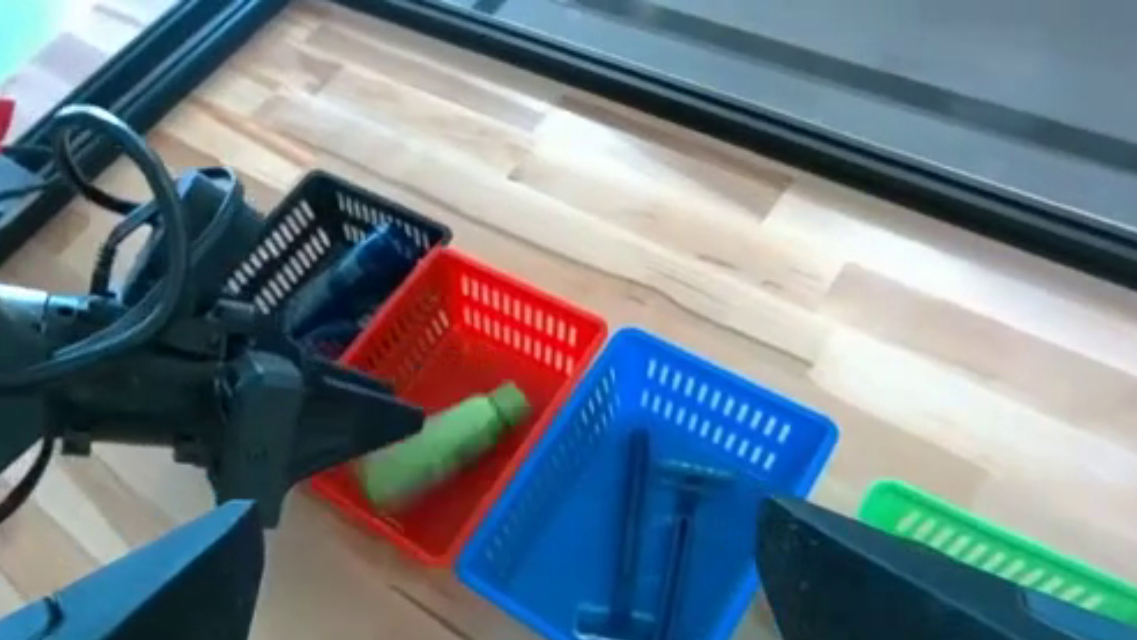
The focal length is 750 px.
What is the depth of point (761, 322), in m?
0.432
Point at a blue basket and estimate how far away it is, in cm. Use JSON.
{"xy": [692, 521], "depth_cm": 38.1}
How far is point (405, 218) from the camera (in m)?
0.442
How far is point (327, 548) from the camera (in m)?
0.412
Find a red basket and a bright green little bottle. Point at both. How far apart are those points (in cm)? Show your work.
Red basket: pixel (518, 313), depth ≈ 41.7 cm
Bright green little bottle: pixel (442, 447), depth ≈ 37.6 cm
Offset in the image plane ≈ 8.4 cm
Depth offset = 41.7 - 37.6 = 4.1 cm
Distance = √(offset in the image plane² + depth offset²) = √(8.4² + 4.1²) = 9.3 cm
